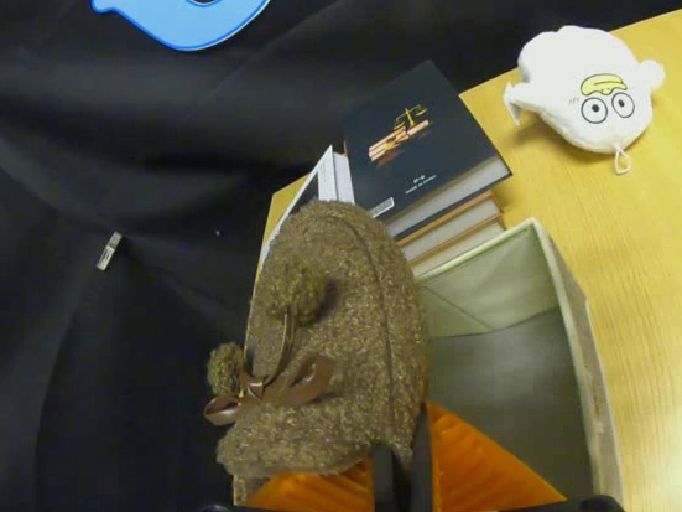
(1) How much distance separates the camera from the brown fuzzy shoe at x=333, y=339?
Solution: 140 mm
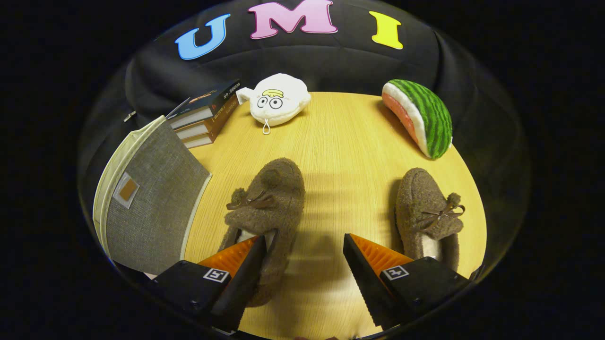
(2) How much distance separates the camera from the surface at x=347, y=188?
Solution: 253 mm
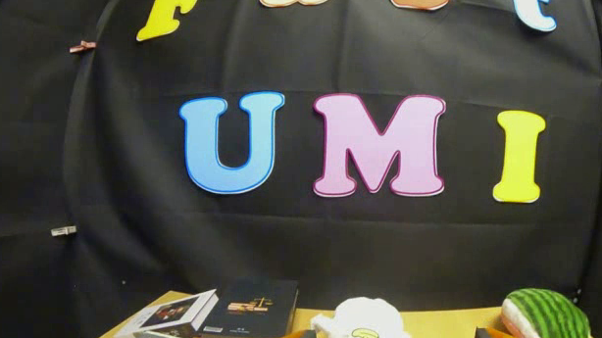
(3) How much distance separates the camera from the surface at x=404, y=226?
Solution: 864 mm
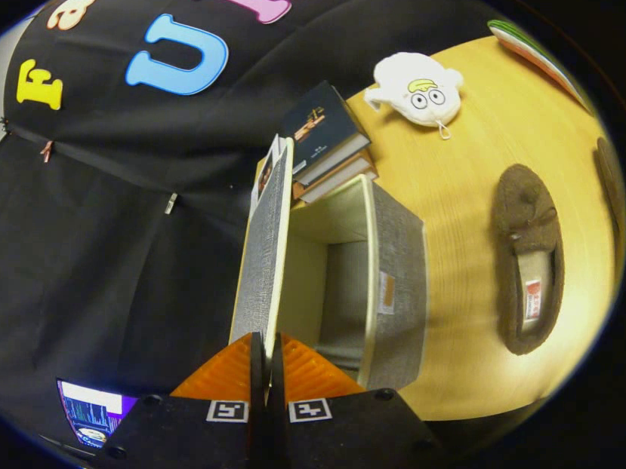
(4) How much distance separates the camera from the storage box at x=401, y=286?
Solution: 251 mm
